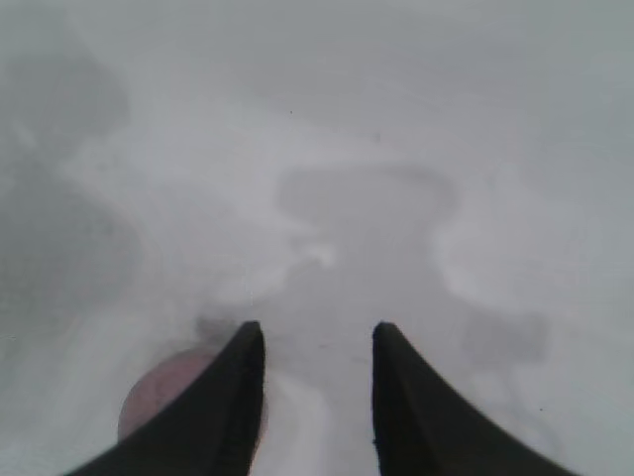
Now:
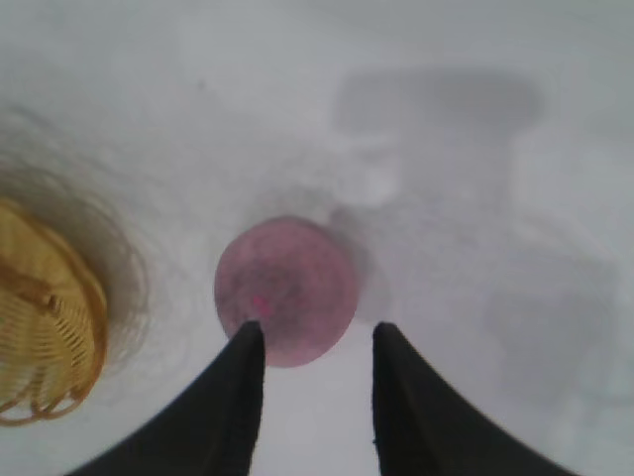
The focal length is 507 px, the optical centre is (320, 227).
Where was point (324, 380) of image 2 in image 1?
out of view
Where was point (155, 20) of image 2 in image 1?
[62, 175]
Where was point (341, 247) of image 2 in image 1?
hidden
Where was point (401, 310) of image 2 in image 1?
[307, 432]
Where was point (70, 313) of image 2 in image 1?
out of view
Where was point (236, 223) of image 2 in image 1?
[143, 360]
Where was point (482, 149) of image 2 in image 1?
[364, 275]
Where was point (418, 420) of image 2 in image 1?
on the gripper
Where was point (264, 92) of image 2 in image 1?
[168, 235]
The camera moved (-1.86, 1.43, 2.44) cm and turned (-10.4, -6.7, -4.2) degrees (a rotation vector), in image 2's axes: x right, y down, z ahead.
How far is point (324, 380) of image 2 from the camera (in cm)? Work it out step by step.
Same point in image 1: out of view, so can't triangulate
Estimated depth ≈ 23.8 cm
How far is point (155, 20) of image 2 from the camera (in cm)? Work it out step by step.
Same point in image 1: (62, 175)
Lens distortion: small
Corrected for the turn = (62, 175) rotated by (10.4, 6.7, 4.2) degrees = (132, 68)
Disparity in y = 68 − 20 = 48 px
Pixels from centre = 68 − 227 = -159 px
Depth = (focal length × move down − pixels from centre × move ahead) ÷ disparity = (507 × 1.43 − (-159) × 2.44) ÷ 48 = (725.01 − (-387.96)) ÷ 48 = 1112.97 ÷ 48 = 23.2 cm
